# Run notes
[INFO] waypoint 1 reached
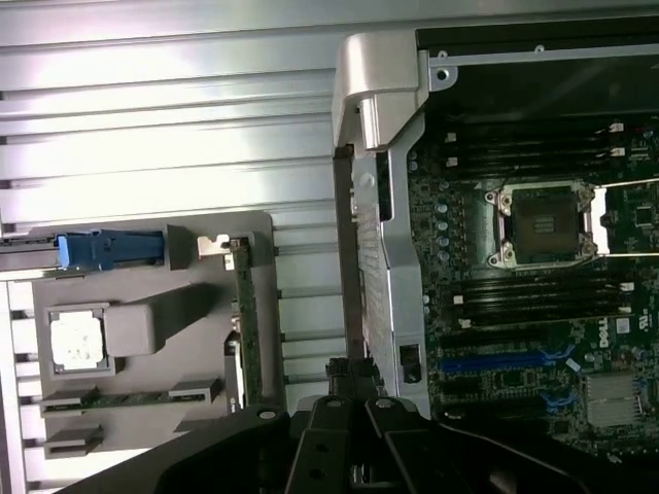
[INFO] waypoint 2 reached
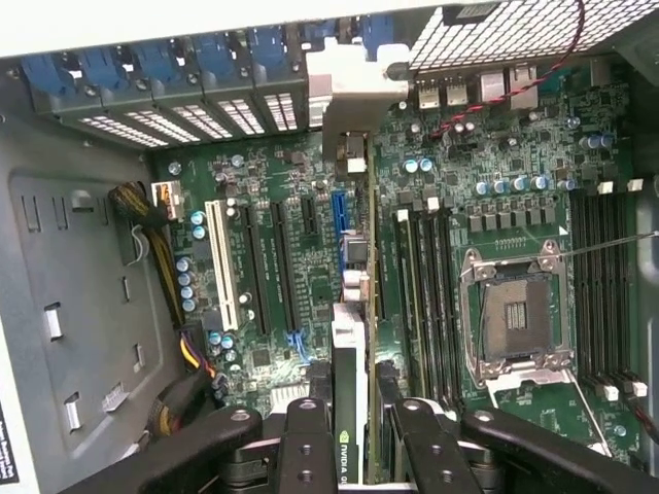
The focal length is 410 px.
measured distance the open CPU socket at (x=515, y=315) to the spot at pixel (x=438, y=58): 18.2 cm.
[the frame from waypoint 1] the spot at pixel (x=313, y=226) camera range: 37.4 cm.
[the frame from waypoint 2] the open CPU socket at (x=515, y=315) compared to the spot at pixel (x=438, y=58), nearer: The spot at pixel (x=438, y=58).
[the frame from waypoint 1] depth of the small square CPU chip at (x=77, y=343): 35.2 cm.
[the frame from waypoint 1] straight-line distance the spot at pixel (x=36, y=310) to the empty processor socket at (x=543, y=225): 46.2 cm.
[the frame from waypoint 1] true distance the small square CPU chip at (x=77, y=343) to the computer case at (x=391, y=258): 30.0 cm.
